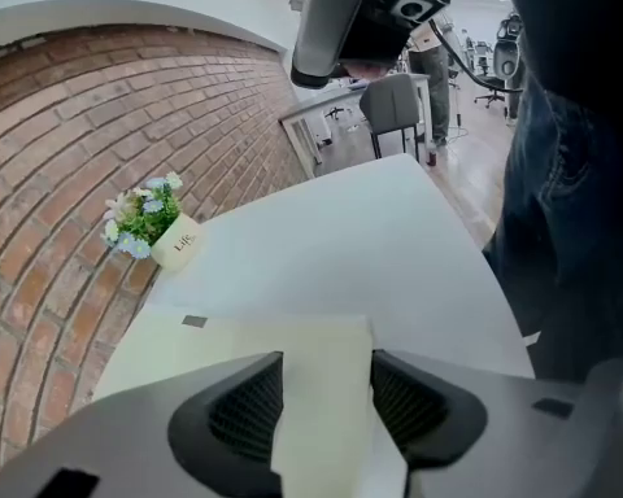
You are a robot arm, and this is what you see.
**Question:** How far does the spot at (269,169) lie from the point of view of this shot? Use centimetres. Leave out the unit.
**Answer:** 115.9

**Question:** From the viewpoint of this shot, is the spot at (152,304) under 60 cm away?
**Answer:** Yes

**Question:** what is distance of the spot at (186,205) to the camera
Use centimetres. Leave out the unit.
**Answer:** 55.2

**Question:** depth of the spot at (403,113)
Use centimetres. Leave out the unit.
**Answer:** 114.2

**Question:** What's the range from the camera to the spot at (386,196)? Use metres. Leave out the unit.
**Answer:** 0.280

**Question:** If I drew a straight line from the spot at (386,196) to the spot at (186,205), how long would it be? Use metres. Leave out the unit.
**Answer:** 0.573

